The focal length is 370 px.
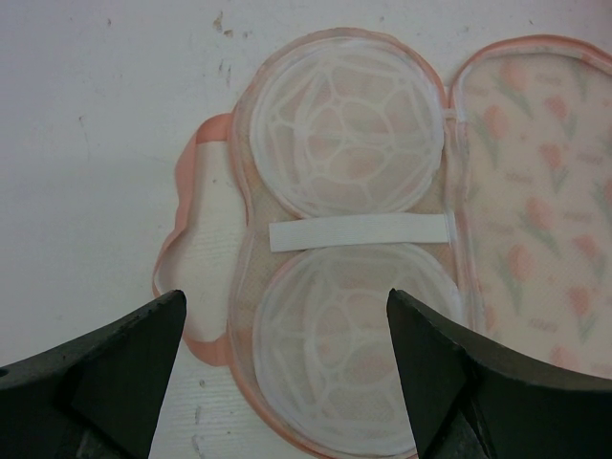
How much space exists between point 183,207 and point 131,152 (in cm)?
6.4

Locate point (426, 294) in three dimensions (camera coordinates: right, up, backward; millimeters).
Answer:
(84, -46, -276)

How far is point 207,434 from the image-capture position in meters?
0.268

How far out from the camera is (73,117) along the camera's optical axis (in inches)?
11.92

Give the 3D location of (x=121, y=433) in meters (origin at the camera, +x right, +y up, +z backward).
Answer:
(-0.049, -0.051, -0.094)

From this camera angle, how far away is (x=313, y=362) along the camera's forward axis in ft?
0.913

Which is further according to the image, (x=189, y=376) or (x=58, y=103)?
(x=58, y=103)

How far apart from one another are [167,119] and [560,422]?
0.320 meters

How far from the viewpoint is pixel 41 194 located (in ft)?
0.956

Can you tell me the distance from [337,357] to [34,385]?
235 mm

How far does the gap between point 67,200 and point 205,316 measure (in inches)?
5.67

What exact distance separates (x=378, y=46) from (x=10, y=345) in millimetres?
376

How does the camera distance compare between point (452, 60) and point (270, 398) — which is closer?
point (270, 398)

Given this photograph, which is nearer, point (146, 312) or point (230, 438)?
point (146, 312)

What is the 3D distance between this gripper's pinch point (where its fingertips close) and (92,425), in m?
0.081

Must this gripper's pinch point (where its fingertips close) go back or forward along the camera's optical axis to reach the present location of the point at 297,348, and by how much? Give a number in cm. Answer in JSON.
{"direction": "forward", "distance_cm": 13.1}

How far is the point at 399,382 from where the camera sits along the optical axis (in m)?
0.275

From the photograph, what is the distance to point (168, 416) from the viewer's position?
0.269m

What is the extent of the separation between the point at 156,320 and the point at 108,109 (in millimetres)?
259

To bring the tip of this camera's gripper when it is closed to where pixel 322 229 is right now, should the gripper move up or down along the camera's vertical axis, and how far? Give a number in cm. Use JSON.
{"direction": "up", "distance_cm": 2.6}

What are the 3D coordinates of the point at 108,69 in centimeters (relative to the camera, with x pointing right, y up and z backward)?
(-17.2, 13.8, -31.1)

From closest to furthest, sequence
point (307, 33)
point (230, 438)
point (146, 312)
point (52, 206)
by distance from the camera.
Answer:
point (146, 312)
point (230, 438)
point (52, 206)
point (307, 33)

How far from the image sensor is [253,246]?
29.1 centimetres

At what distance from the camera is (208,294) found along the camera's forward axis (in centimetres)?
28.4

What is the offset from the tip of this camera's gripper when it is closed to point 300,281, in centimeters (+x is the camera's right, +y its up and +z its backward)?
(-0.1, -1.3, -13.9)

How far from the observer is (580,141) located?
31.5 cm

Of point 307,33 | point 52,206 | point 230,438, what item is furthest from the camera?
point 307,33
